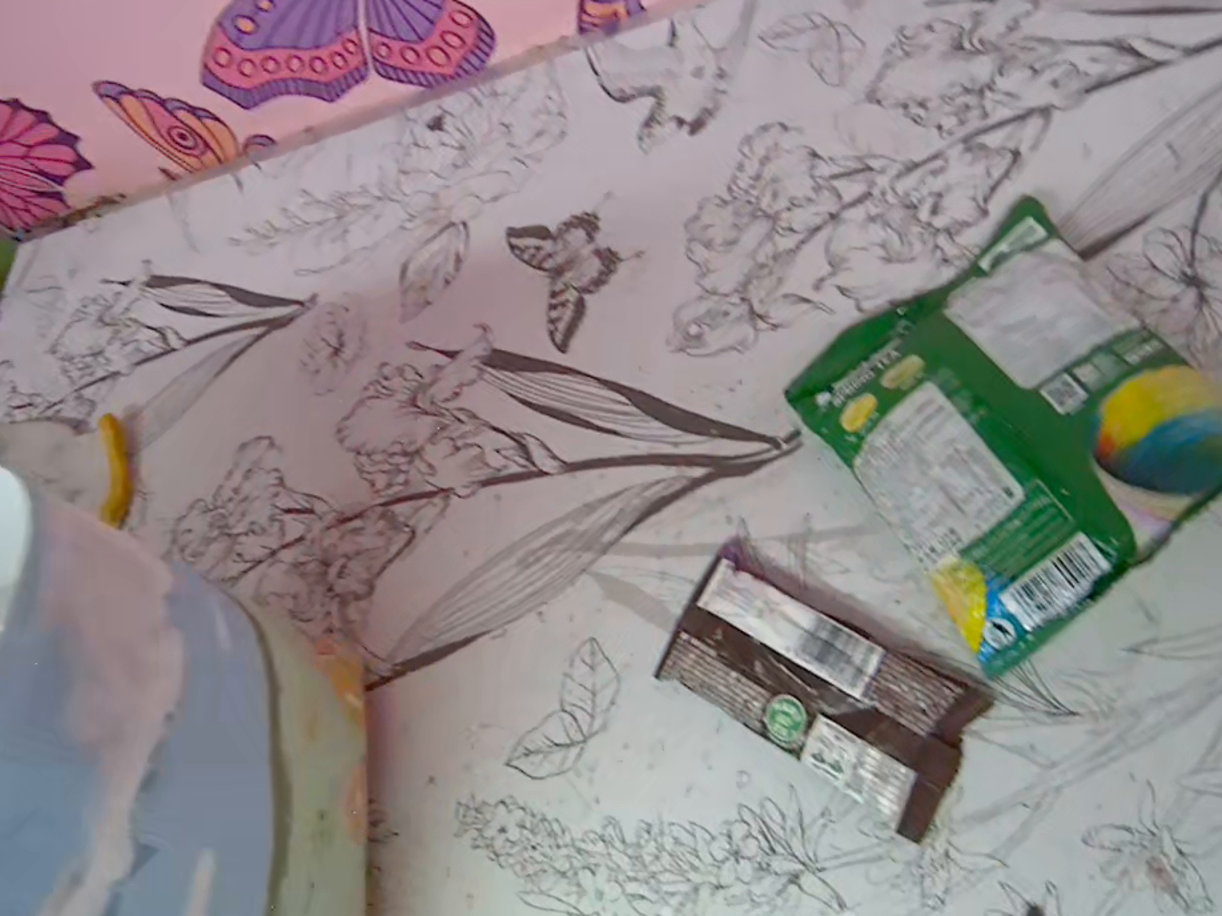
### What's the actual width across the green packet? Use inches. Answer in JSON.
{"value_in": 4.7}

### What is the distance between the camera and the green packet? Use inches. Answer in JSON.
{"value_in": 13.3}

